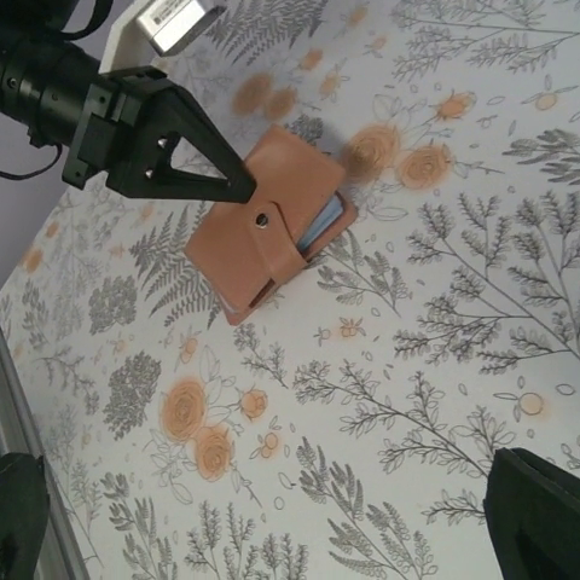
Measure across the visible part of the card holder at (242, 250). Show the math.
Actual size ≈ 10.6 cm
Edges: (205, 276), (330, 158)
Size in the image = √((330 − 205)² + (276 − 158)²) = 172 px
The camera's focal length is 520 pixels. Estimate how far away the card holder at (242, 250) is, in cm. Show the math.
Depth = focal length × actual size ÷ size in the image = 520 × 10.6 ÷ 172 = 32.0 cm
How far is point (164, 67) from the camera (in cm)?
53.2
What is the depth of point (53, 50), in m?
0.298
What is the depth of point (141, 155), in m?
0.308
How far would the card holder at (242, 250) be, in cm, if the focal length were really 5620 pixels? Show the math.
Depth = focal length × actual size ÷ size in the image = 5620 × 10.6 ÷ 172 = 346.3 cm
